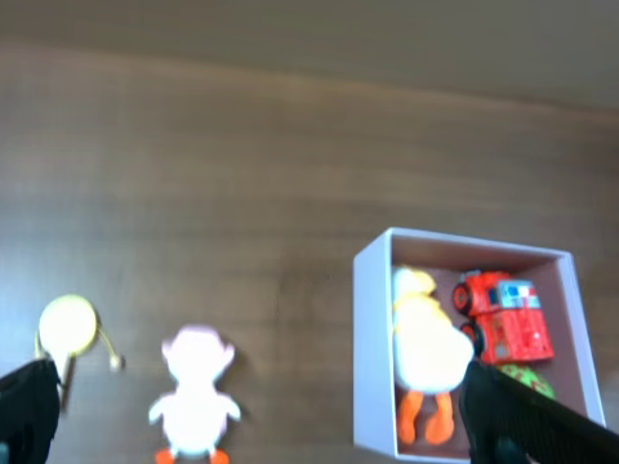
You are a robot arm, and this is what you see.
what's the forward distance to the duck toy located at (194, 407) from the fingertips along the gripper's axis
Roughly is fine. 18 centimetres
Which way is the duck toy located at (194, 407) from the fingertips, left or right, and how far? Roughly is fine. Left: 6 centimetres
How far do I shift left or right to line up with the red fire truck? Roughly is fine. Right: 23 centimetres
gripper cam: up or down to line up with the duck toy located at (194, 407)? Down
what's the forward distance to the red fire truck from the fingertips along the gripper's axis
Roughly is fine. 27 centimetres
